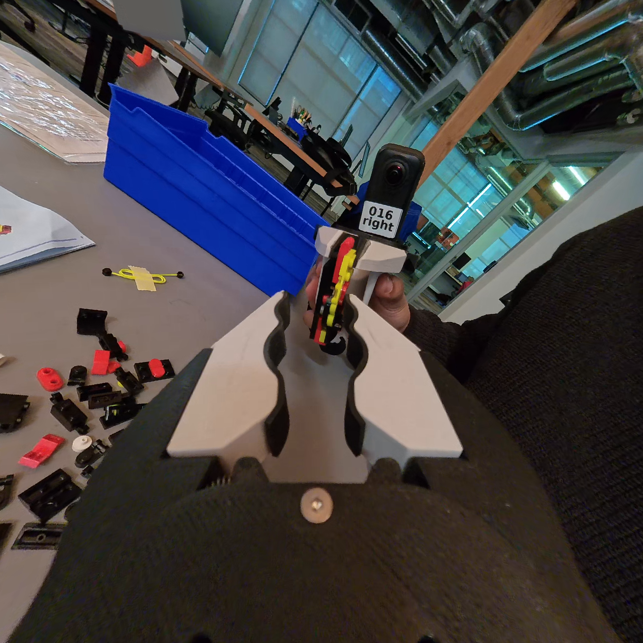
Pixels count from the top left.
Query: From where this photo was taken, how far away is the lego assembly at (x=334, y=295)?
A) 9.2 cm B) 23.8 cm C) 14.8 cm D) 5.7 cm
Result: C) 14.8 cm
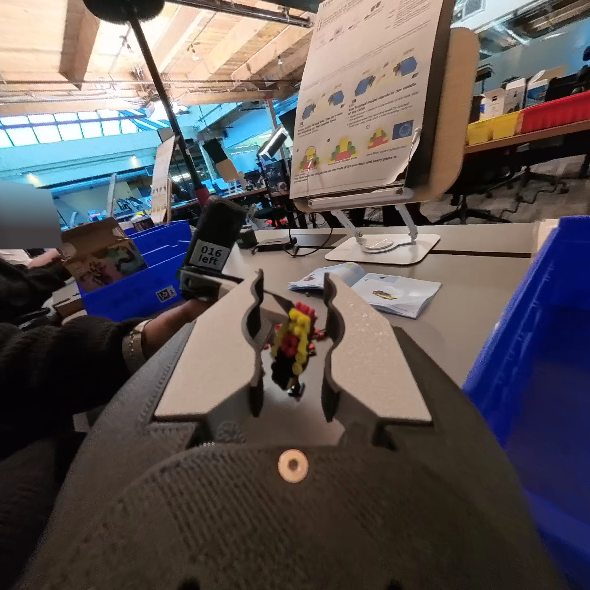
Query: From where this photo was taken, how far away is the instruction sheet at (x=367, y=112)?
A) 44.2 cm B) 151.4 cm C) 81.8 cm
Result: A) 44.2 cm
